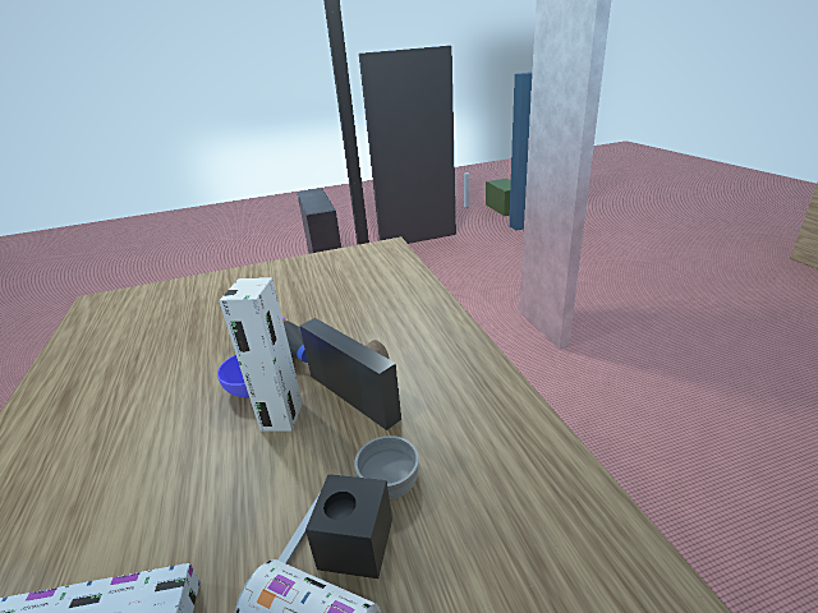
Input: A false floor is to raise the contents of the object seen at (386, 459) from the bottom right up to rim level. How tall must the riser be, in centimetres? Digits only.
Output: 2.3
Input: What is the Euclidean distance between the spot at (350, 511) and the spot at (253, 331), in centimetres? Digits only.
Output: 25.5
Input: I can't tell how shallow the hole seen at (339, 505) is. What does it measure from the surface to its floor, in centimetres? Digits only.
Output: 1.3
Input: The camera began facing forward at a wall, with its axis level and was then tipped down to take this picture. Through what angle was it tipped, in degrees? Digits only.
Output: 30
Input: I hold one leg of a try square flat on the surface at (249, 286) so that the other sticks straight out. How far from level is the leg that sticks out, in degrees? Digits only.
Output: 90
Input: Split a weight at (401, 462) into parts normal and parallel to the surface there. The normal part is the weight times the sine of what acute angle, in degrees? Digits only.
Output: 89
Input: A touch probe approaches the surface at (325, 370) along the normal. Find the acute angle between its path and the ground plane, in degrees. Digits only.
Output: 0
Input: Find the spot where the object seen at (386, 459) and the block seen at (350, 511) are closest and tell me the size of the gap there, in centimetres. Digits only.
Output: 2.1
